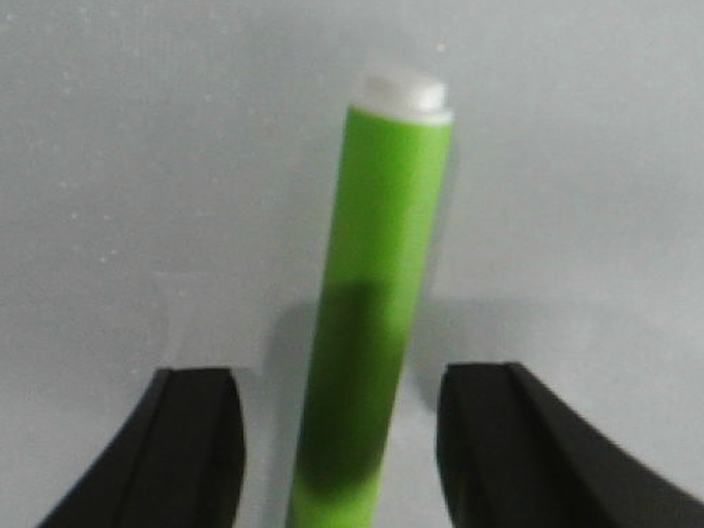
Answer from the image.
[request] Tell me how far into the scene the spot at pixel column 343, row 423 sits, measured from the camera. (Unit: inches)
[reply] around 4.4 inches
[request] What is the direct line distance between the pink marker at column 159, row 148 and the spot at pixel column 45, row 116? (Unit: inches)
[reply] no pink marker in view
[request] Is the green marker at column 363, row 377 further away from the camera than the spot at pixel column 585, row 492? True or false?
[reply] true
